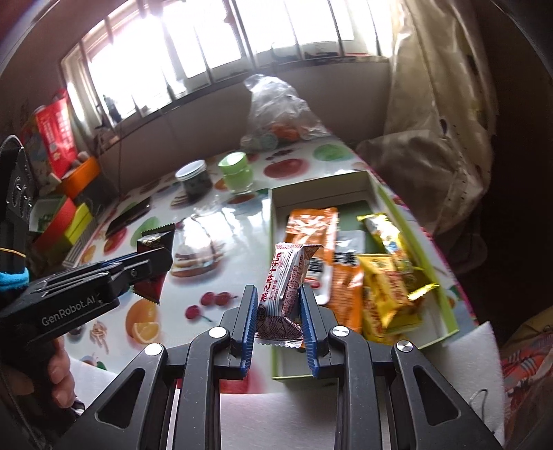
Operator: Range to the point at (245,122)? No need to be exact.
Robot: 59 cm.
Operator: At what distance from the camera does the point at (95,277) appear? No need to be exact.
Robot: 8 cm.
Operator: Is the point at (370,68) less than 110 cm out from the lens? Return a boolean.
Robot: True
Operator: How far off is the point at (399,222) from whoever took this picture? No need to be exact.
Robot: 21 cm.
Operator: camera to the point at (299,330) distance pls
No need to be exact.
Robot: 10 cm.
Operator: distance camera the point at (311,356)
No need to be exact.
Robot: 7 cm.
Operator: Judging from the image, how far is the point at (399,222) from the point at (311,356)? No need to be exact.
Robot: 19 cm.
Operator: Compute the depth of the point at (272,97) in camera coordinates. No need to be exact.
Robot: 43 cm.
